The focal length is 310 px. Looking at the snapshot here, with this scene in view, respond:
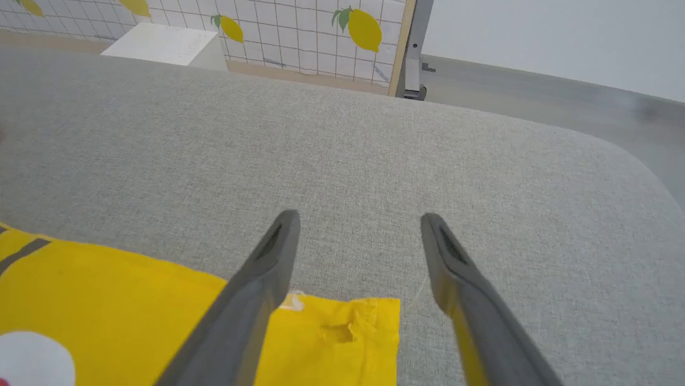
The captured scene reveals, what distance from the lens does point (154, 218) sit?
20.2 centimetres

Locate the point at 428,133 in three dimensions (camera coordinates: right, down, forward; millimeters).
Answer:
(80, -55, 283)

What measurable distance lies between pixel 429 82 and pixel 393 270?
2.899 feet

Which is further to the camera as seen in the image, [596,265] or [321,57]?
[321,57]

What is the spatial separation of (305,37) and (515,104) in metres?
0.642

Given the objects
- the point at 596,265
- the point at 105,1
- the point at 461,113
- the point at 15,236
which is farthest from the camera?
the point at 105,1

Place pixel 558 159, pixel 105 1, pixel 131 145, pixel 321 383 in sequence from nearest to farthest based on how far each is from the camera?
pixel 321 383, pixel 131 145, pixel 558 159, pixel 105 1

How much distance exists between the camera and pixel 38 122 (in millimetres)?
251

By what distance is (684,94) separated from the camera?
81.7 cm

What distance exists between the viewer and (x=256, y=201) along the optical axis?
0.216 meters

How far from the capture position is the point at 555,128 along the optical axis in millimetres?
319

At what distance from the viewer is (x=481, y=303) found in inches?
2.86

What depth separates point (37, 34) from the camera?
883mm

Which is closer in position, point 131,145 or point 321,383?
point 321,383

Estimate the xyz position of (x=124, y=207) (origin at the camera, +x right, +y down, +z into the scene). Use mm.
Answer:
(-144, 10, 205)

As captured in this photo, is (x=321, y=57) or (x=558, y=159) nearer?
(x=558, y=159)

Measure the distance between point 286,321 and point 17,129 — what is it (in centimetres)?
27.4

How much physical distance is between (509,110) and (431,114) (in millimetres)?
721

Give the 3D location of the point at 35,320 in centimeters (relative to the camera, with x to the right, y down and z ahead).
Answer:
(-16.2, 6.7, 15.9)

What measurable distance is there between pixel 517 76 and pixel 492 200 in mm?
851

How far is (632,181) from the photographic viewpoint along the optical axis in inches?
10.81

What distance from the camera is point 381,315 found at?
0.166 metres

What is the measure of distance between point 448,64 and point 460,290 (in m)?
0.970
